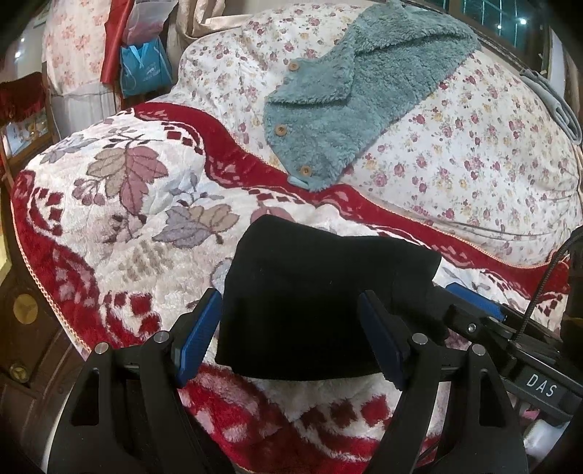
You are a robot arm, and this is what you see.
Input: please estimate depth for the spot at (x=192, y=89)
Give it in inches.
Output: 21.9
Input: please estimate depth for the spot at (x=348, y=200)
Give it in inches.
Output: 16.5
Input: please estimate depth for the spot at (x=418, y=163)
Give it in inches.
Output: 16.6
Input: please estimate depth for the spot at (x=97, y=247)
Give it in inches.
Output: 9.5
Input: please estimate depth for the spot at (x=183, y=121)
Give it in inches.
Output: 16.5
Input: please estimate depth for the spot at (x=439, y=350)
Give it in inches.
Output: 2.4
Input: Can you measure the spot at (x=348, y=200) to the spot at (x=183, y=121)? Give it in inches.
Output: 15.8
Input: Estimate the distance between the camera and the spot at (x=373, y=211). Give it in inches.
Output: 17.4
